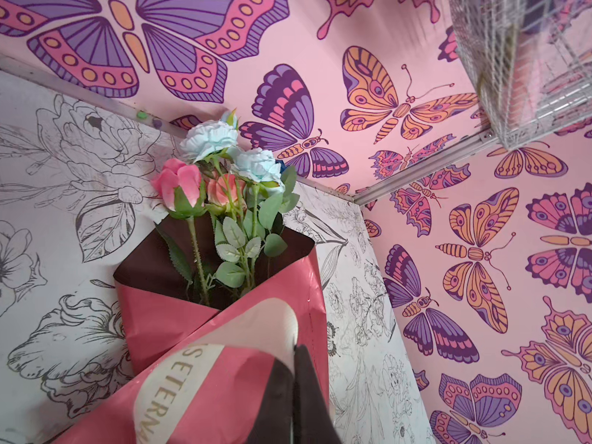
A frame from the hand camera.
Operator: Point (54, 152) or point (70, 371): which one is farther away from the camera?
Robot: point (54, 152)
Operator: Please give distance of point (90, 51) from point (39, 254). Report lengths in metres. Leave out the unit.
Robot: 0.198
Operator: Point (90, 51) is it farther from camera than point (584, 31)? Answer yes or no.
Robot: No.
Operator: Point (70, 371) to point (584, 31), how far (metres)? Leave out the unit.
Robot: 0.806
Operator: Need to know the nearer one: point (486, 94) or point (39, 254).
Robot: point (39, 254)
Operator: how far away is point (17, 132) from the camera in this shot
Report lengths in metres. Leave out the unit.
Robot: 0.206
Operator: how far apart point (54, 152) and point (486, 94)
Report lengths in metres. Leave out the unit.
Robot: 0.429
